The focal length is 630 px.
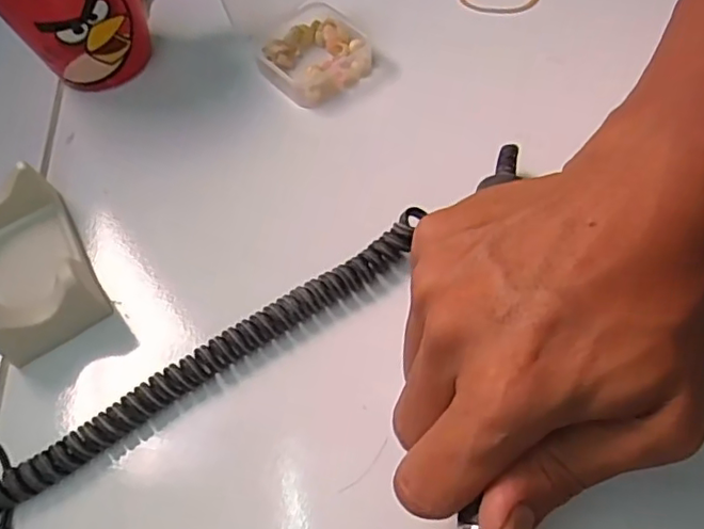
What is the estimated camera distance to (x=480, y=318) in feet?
0.624

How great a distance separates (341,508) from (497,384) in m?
0.096

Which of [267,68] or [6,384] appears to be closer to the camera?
[6,384]

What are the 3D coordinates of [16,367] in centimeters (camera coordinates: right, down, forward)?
(-14.7, 4.5, 28.5)

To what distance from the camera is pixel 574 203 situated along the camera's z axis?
0.676ft

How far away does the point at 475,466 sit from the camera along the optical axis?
0.187 metres

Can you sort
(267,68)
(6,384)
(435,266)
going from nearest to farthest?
(435,266), (6,384), (267,68)

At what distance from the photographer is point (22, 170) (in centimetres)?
30.8

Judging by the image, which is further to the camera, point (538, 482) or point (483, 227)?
point (483, 227)

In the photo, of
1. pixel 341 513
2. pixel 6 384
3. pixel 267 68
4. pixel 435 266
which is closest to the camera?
pixel 435 266

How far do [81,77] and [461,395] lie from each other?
11.57 inches

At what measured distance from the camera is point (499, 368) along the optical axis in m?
0.181

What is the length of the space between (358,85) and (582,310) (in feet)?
0.719

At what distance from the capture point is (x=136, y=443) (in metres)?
0.260

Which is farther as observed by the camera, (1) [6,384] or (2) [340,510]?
(1) [6,384]

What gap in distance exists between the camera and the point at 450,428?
0.190 meters

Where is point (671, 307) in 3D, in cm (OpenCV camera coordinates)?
(9.5, 1.3, 18.4)

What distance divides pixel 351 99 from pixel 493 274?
0.621 feet

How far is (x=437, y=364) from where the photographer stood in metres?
0.199

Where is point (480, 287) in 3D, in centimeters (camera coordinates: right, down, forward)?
(4.0, 0.7, 19.5)

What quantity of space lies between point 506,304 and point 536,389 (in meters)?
0.027

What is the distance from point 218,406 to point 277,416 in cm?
2.6

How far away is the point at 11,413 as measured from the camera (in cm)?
27.6
